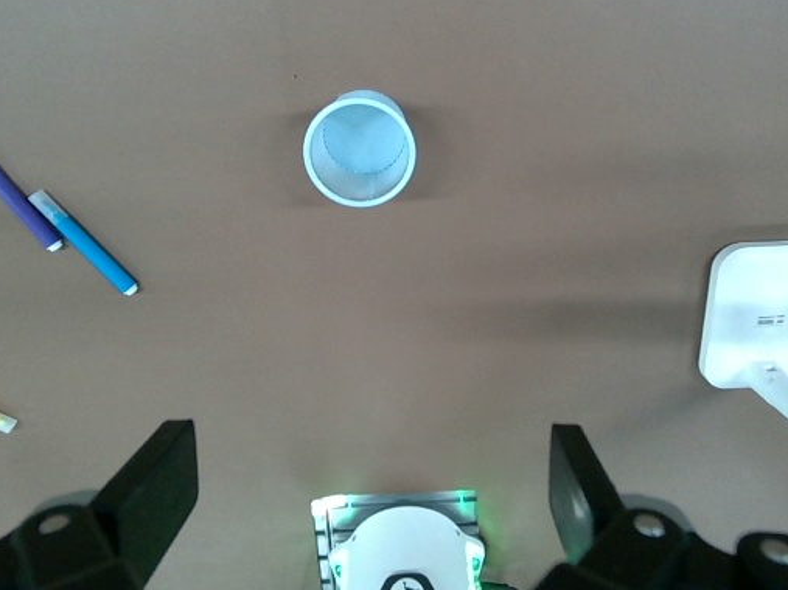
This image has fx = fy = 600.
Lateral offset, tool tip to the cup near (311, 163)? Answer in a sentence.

The side offset from the fingertips to the cup near (311, 163) works out to 74 millimetres left.

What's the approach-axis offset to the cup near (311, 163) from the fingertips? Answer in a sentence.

Moving straight along its axis, the tool tip reaches the level of the cup near (311, 163) after 335 millimetres.

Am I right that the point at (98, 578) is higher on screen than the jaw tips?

No.

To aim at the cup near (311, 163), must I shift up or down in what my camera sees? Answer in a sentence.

In my own camera frame, to point at the cup near (311, 163) I have to go up.

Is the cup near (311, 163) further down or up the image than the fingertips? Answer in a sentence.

In the image, the cup near (311, 163) appears further up.

